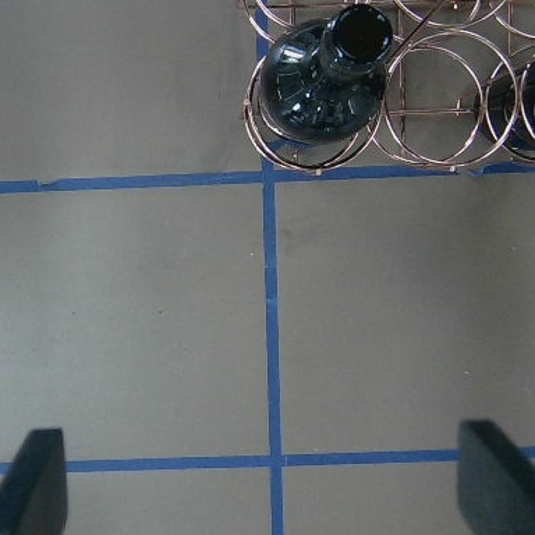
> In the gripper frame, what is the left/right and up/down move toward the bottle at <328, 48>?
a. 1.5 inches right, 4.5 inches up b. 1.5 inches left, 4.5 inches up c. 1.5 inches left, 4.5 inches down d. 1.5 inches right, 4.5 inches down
a
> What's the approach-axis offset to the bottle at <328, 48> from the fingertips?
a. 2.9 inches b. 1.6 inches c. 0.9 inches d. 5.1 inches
d
